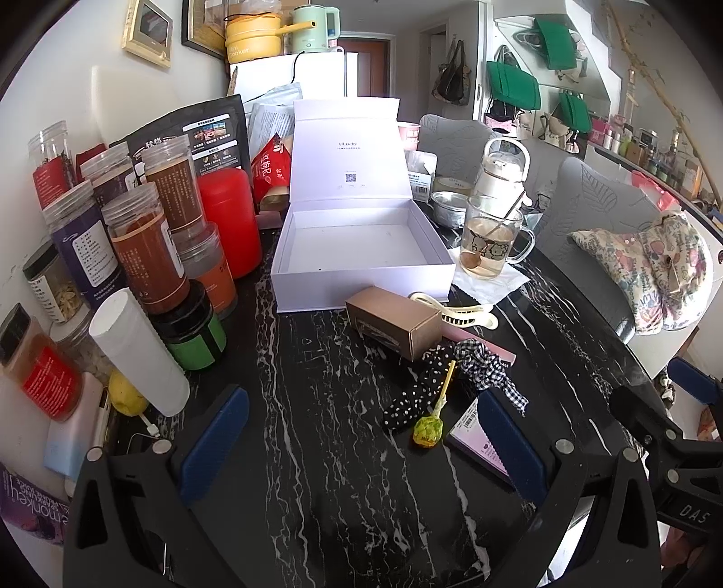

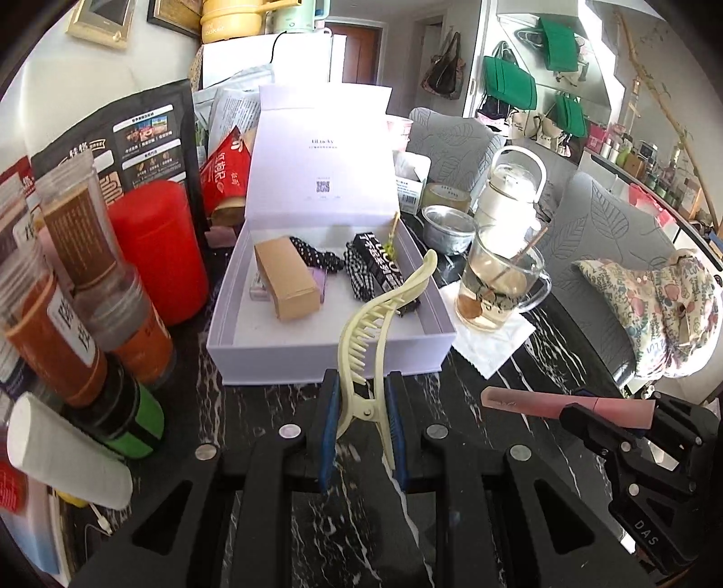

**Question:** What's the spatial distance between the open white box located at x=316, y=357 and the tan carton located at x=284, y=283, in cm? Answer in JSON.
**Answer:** {"value_cm": 8.5}

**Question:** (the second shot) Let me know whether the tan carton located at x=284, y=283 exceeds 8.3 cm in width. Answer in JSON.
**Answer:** {"value": false}

